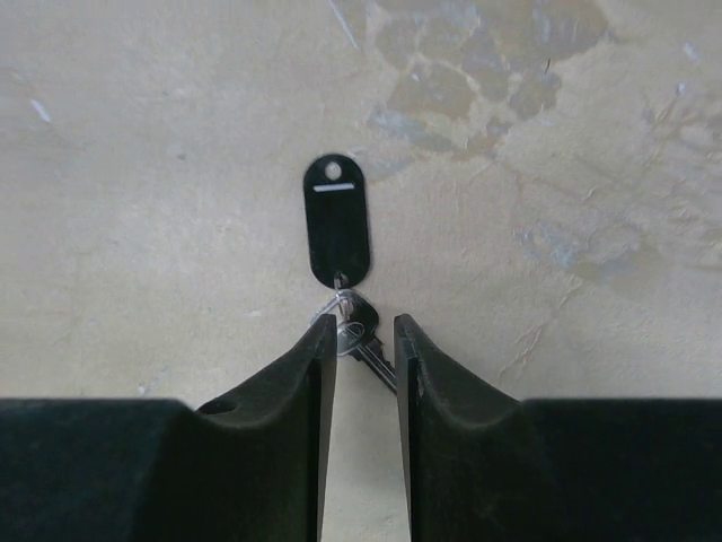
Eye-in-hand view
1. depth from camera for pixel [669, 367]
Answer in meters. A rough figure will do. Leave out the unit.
0.17
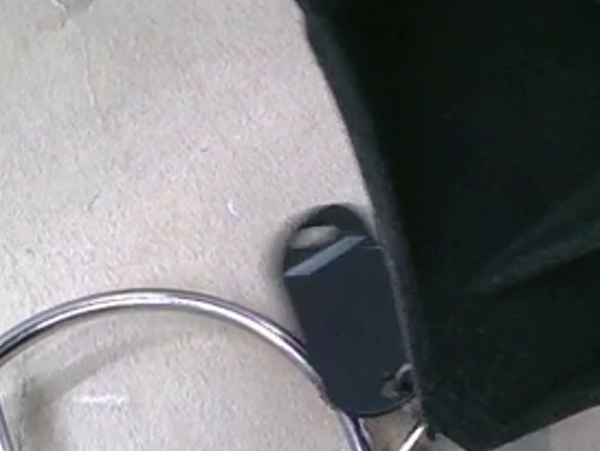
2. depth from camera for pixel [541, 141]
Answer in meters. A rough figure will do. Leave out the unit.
0.09
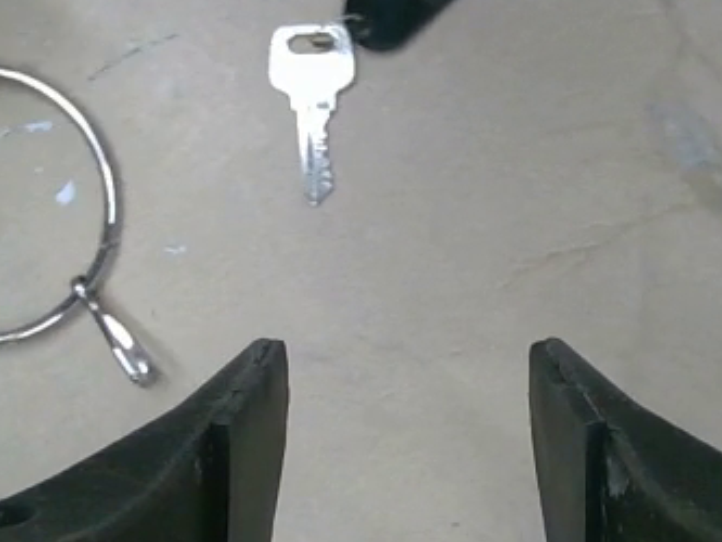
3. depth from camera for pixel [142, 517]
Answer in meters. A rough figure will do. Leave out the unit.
0.08
